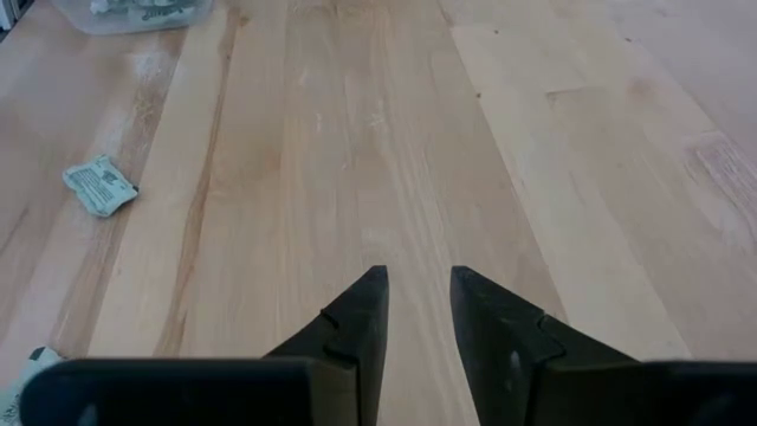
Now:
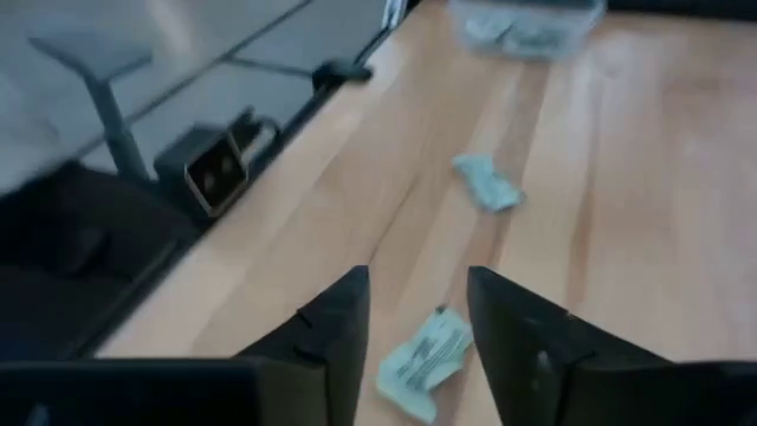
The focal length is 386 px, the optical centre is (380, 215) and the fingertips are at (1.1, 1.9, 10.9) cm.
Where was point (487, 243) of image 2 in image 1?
[101, 257]
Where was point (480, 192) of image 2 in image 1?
[92, 200]
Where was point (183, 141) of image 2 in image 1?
out of view
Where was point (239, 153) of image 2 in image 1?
out of view
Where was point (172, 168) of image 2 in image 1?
out of view
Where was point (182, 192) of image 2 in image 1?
out of view
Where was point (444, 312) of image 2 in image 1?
[40, 357]
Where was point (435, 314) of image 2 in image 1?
[30, 360]
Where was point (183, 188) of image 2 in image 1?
out of view
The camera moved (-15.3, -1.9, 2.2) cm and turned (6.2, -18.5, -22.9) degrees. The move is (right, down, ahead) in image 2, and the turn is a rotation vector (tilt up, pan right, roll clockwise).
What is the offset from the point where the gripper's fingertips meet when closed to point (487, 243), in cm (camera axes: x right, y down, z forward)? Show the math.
In image 1: (101, 257)
Lens distortion: small
Without the rotation = (101, 257) rotated by (-6.2, 18.5, 22.9) degrees = (253, 216)
Parallax in x = 253 - 487 = -234 px
Pixels from centre = 253 - 380 = -127 px
Depth = (focal length * move right - pixels from centre * move ahead) / parallax = (386 * (-15.3) - (-127) * 2.2) / (-234) = (-5905.8 - (-279.4)) / (-234) = -5626.4 / (-234) = 24.0 cm
Right of the camera = (x - centre x) * depth / focal length = (487 - 380) * 24.0 / 386 = 6.7 cm
Down from the camera = (y - centre y) * depth / focal length = (243 - 215) * 24.0 / 386 = 1.7 cm
From the fingertips = (right, down, depth) - fingertips = (6.7, 1.7, 24.0) - (1.1, 1.9, 10.9) = (5.6, -0.2, 13.1) cm
If I closed now, would that point be between the fingertips? no
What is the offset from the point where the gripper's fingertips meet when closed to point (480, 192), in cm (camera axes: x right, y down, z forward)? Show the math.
In image 1: (92, 200)
Lens distortion: small
Without the rotation = (92, 200) rotated by (-6.2, 18.5, 22.9) degrees = (267, 169)
Parallax in x = 267 - 480 = -213 px
Pixels from centre = 267 - 380 = -113 px
Depth = (focal length * move right - pixels from centre * move ahead) / parallax = (386 * (-15.3) - (-113) * 2.2) / (-213) = (-5905.8 - (-248.6)) / (-213) = -5657.2 / (-213) = 26.6 cm
Right of the camera = (x - centre x) * depth / focal length = (480 - 380) * 26.6 / 386 = 6.9 cm
Down from the camera = (y - centre y) * depth / focal length = (192 - 215) * 26.6 / 386 = -1.6 cm
From the fingertips = (right, down, depth) - fingertips = (6.9, -1.6, 26.6) - (1.1, 1.9, 10.9) = (5.8, -3.5, 15.7) cm
If I closed now, would that point be between the fingertips? no
